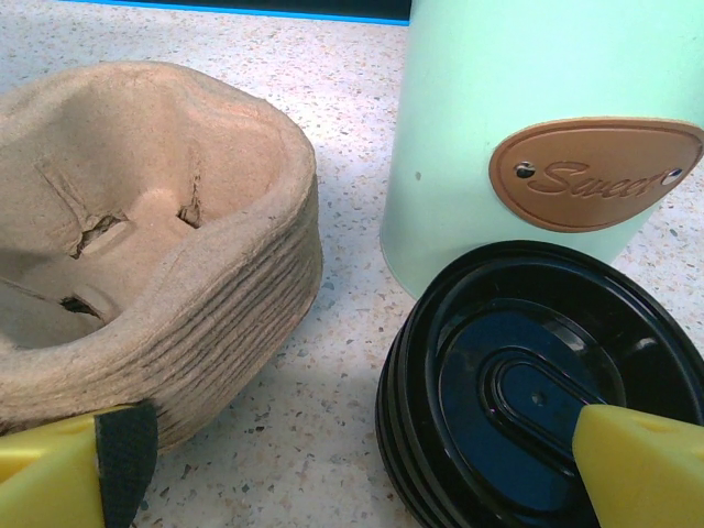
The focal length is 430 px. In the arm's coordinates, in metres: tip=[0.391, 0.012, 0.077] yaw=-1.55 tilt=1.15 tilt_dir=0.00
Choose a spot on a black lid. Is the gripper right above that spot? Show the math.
Black lid: at (529, 332)
Spot straight below the gripper: (348, 497)
Gap right in the picture ≈ 0.055 m
Gap up in the picture ≈ 0.038 m
Picture right, in the arm's axes = (cos(yaw), sin(yaw)) = (cos(-1.55), sin(-1.55)) = (0.021, -1.000)
Picture up, in the arm's axes = (-sin(yaw), cos(yaw)) = (1.000, 0.021)
Move = gap right × picture right + gap up × picture up = 0.055 × (0.021, -1.000) + 0.038 × (1.000, 0.021) = (0.039, -0.054) m
Target = tip + move = (0.391, 0.012) + (0.039, -0.054) = (0.430, -0.042) m
Distance to move = √(0.039² + (-0.054)²) = 0.067 m
Lined up (within 0.02 m)? 0.067 ≥ 0.02, so no
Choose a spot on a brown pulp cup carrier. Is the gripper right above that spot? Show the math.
Brown pulp cup carrier: at (101, 149)
Spot straight below the gripper: (348, 497)
Gap right in the picture ≈ -0.086 m
Gap up in the picture ≈ 0.089 m
Picture right, in the arm's axes = (cos(yaw), sin(yaw)) = (cos(-1.55), sin(-1.55)) = (0.021, -1.000)
Picture up, in the arm's axes = (-sin(yaw), cos(yaw)) = (1.000, 0.021)
Move = gap right × picture right + gap up × picture up = -0.086 × (0.021, -1.000) + 0.089 × (1.000, 0.021) = (0.087, 0.088) m
Target = tip + move = (0.391, 0.012) + (0.087, 0.088) = (0.478, 0.100) m
Distance to move = √(0.087² + 0.088²) = 0.124 m
Lined up (within 0.02 m)? 0.124 ≥ 0.02, so no
